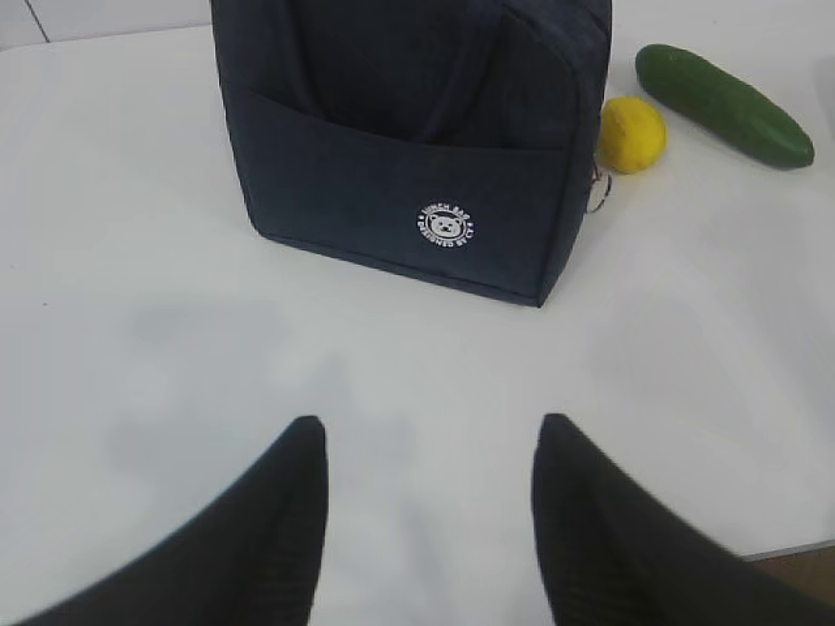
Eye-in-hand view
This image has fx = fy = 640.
Q: Which side of the lemon located at (632, 133) is its near side to the gripper, right or left, as the camera sees it?
A. right
B. left
A: B. left
Q: Hand placement for shoving the lemon located at (632, 133) away from the gripper: right or left side of it, from the camera's view?
A. left
B. right
A: A. left
